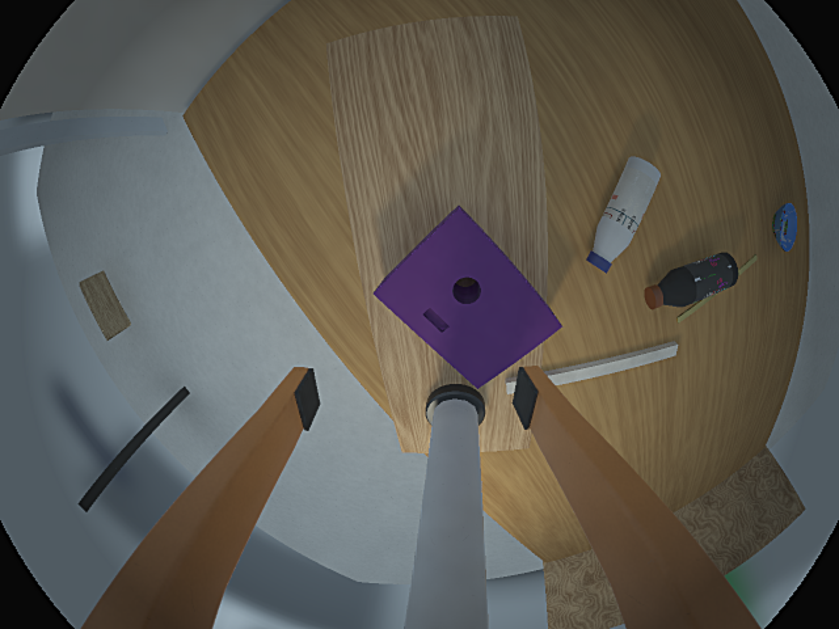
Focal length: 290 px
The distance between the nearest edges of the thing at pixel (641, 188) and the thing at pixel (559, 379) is 14.1 cm.
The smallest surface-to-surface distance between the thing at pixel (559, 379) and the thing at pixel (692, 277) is 7.9 cm.
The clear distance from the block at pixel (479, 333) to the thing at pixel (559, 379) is 4.7 cm.
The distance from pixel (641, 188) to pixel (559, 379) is 27.3 cm.
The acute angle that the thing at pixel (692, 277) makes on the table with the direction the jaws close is 21°.
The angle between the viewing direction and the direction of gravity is 26°.
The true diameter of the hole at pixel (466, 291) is 2.9 cm.
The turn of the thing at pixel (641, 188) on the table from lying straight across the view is 67°.
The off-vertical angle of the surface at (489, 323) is 90°.
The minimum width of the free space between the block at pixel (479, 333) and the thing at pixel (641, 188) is 7.0 cm.
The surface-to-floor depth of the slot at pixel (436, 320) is 0.6 cm.
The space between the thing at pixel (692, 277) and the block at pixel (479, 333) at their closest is 13.8 cm.
